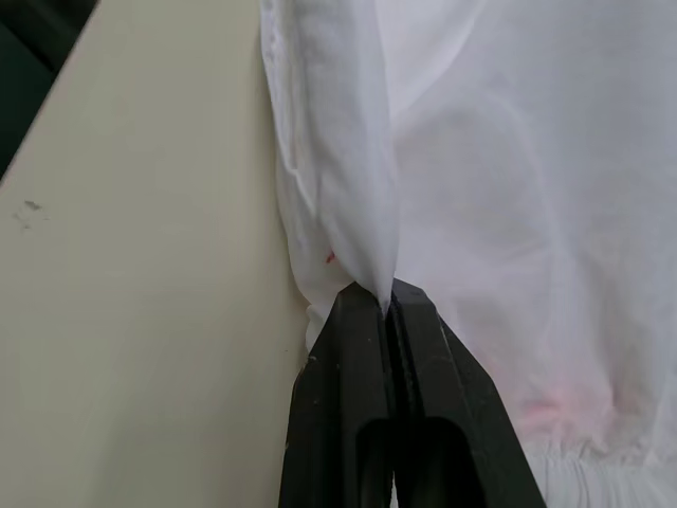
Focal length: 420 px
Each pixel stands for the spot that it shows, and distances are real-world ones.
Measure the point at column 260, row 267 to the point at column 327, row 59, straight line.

approximately 62 mm

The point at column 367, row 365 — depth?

approximately 64 mm

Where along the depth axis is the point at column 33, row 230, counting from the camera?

approximately 121 mm

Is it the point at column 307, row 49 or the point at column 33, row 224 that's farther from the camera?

the point at column 33, row 224

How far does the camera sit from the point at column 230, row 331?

approximately 120 mm

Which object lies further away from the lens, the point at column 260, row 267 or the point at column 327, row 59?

the point at column 260, row 267

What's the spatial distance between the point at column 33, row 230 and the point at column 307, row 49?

approximately 95 mm

